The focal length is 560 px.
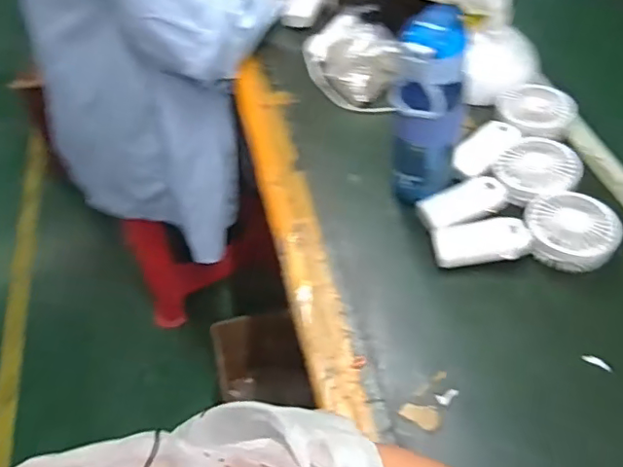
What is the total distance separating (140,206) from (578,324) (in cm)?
80.9

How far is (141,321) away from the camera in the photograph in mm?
1448

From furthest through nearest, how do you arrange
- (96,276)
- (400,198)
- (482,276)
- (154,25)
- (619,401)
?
1. (96,276)
2. (154,25)
3. (400,198)
4. (482,276)
5. (619,401)

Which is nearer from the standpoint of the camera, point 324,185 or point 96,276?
point 324,185

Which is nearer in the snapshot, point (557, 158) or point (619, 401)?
point (619, 401)

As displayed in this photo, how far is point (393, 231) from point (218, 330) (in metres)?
0.550

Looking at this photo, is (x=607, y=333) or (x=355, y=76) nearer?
(x=607, y=333)

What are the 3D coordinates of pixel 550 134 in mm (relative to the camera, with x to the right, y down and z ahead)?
(308, -127, 718)

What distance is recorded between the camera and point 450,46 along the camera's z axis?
0.532 m

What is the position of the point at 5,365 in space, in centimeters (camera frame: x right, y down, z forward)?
(-74.0, 31.9, 136.7)

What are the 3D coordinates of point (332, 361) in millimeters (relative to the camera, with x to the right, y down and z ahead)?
(20, 124, 541)

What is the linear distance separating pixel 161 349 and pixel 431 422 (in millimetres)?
1039

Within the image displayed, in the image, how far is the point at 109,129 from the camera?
97.7cm

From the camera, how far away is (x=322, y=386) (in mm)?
522

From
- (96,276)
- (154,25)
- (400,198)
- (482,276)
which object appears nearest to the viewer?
(482,276)

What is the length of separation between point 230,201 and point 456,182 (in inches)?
19.35

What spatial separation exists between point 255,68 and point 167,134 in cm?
19.3

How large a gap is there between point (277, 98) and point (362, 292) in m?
0.345

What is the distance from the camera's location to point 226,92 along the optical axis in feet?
3.032

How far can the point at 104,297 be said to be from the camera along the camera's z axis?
1.475 metres

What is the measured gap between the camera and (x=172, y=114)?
3.062 ft

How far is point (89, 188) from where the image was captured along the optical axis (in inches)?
43.65

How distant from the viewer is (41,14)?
2.860ft
